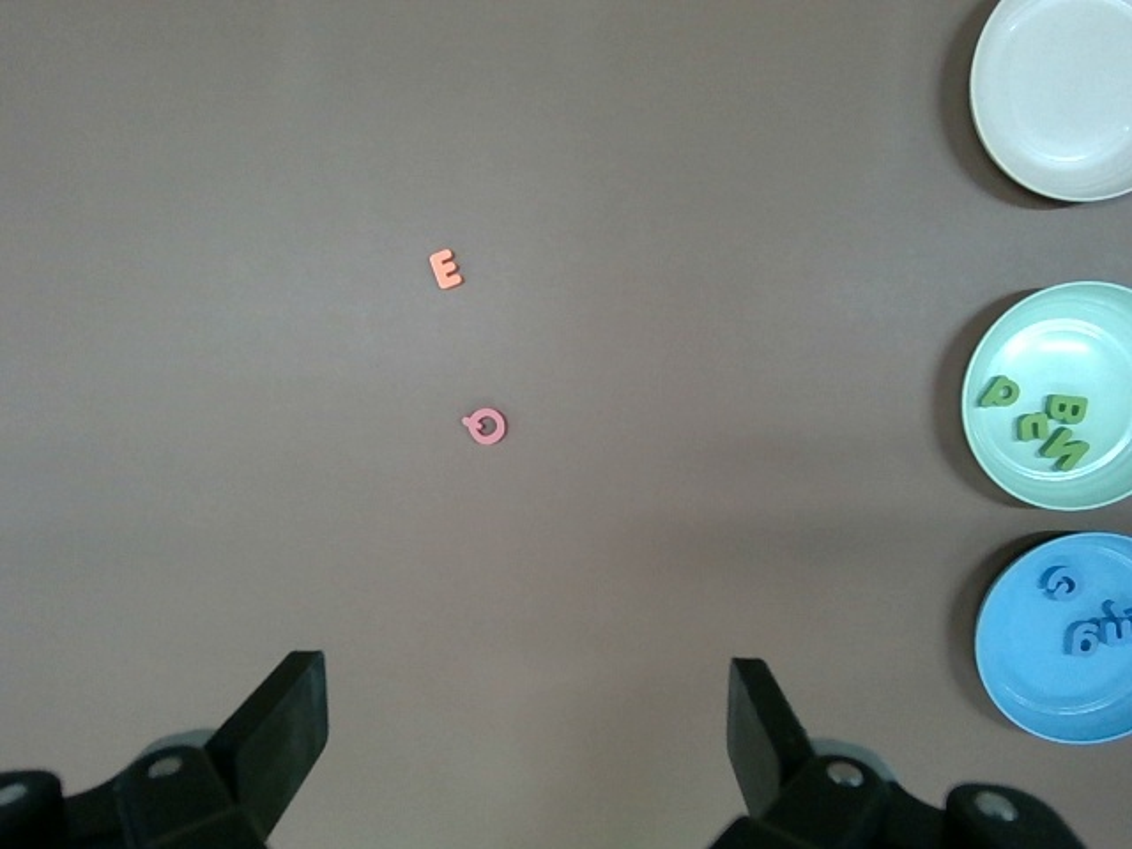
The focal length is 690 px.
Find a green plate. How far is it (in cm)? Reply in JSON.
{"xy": [1047, 388], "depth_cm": 60.4}
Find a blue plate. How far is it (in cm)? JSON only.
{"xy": [1055, 618], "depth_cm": 62.4}
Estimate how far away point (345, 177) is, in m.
0.60
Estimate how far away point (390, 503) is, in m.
0.64
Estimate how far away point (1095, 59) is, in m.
0.58
